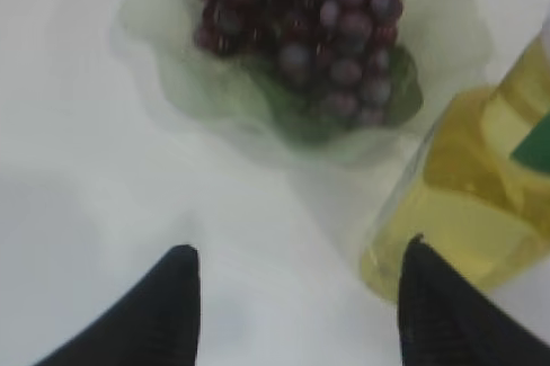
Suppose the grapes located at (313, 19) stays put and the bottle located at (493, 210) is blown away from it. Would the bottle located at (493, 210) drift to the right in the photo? yes
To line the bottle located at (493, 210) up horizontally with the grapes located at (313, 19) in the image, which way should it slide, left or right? left
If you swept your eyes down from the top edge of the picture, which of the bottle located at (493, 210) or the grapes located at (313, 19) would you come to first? the grapes
